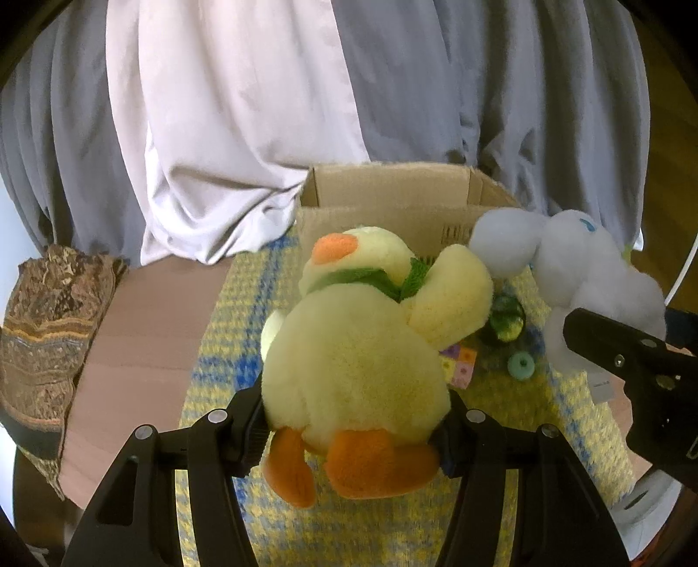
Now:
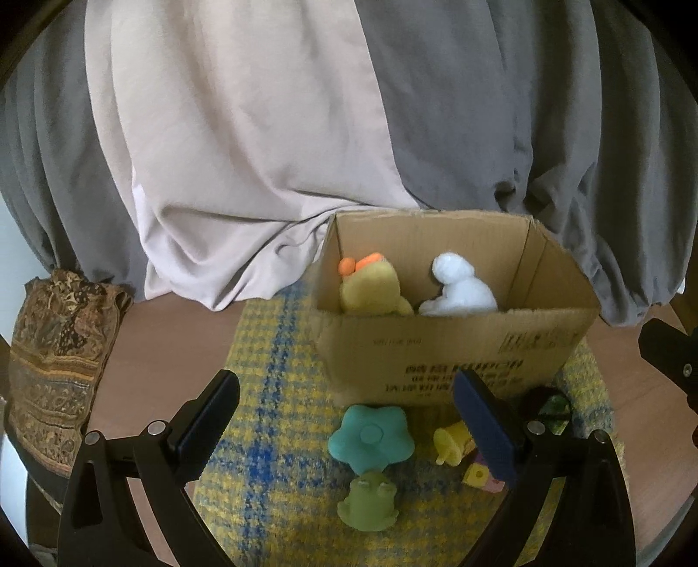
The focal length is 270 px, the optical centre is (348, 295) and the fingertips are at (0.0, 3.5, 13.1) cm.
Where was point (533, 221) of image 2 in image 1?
[473, 170]
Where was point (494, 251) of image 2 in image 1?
[443, 195]
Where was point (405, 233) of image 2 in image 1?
[367, 181]
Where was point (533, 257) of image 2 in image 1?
[475, 198]
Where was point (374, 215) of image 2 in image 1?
[343, 167]
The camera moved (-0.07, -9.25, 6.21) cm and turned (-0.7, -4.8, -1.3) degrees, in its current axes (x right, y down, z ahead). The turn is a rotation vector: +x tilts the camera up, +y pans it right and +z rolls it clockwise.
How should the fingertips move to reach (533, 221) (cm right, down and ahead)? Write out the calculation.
Match in image 1: (473, 170)
Lens distortion: too large to triangulate
Estimated depth ≈ 23.7 cm
Right of the camera ≈ 20.4 cm
Down from the camera ≈ -8.1 cm
Offset = (right, down, depth) − fingertips = (20.4, -8.1, 23.7) − (0.0, 3.5, 13.1) = (20.4, -11.6, 10.6) cm
Between the fingers? no
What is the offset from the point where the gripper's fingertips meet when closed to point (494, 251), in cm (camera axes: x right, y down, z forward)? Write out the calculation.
Match in image 1: (443, 195)
Lens distortion: too large to triangulate
Estimated depth ≈ 27.3 cm
Right of the camera ≈ 16.8 cm
Down from the camera ≈ -5.0 cm
Offset = (right, down, depth) − fingertips = (16.8, -5.0, 27.3) − (0.0, 3.5, 13.1) = (16.8, -8.5, 14.2) cm
Between the fingers? no
